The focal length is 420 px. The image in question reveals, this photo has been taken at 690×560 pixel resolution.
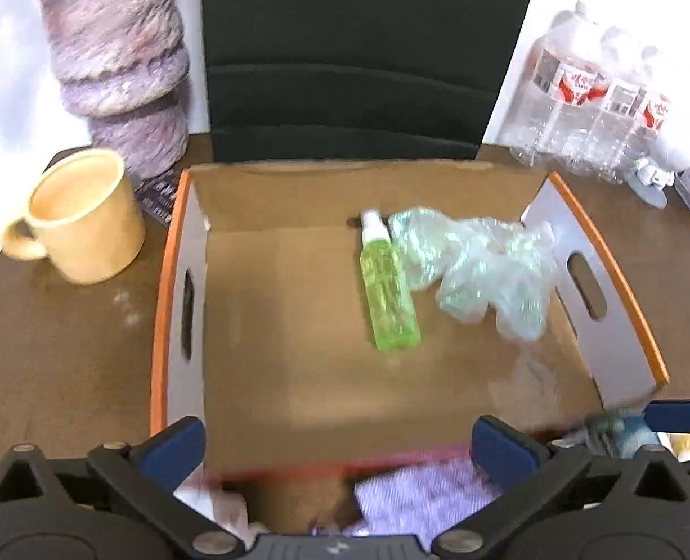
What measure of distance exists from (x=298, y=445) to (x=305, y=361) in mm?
61

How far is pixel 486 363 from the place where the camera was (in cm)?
30.5

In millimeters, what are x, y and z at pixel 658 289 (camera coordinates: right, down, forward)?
(362, 2, 388)

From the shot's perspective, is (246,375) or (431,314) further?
(431,314)

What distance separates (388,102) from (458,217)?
12.5 cm

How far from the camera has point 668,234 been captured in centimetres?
45.7

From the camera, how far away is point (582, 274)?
0.335 metres

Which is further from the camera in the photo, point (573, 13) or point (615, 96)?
point (615, 96)

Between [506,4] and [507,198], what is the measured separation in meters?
0.184

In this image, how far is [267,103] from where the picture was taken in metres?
0.343

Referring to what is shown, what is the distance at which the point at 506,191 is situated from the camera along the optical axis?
37.0cm

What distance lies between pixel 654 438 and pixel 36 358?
0.473 metres

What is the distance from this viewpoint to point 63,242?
272 millimetres

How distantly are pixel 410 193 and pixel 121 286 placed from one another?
0.846 ft

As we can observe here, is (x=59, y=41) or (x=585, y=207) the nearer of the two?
(x=59, y=41)

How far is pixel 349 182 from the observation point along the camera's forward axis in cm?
34.1

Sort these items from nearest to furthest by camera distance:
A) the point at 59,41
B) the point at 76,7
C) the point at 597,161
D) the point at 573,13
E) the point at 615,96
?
the point at 76,7 < the point at 59,41 < the point at 573,13 < the point at 615,96 < the point at 597,161

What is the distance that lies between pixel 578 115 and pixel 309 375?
428 mm

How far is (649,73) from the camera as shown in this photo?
1.234 feet

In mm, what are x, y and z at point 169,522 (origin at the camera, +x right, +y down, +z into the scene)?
(-31, 42, 60)

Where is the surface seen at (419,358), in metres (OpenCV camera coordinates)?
(0.055, 0.058, 0.303)

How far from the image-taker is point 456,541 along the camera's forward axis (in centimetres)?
5.6

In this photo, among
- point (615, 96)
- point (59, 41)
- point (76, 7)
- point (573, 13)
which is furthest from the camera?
point (615, 96)
